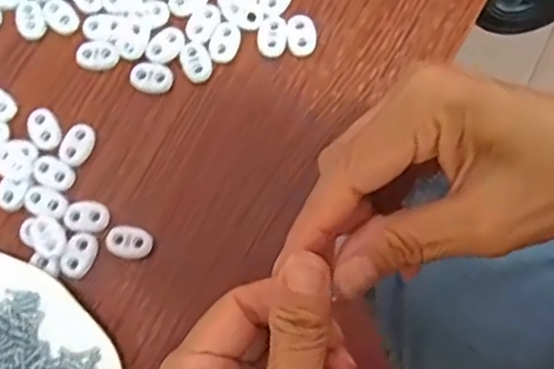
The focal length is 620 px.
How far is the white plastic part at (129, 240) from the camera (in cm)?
30.9
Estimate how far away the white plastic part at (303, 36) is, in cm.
33.3
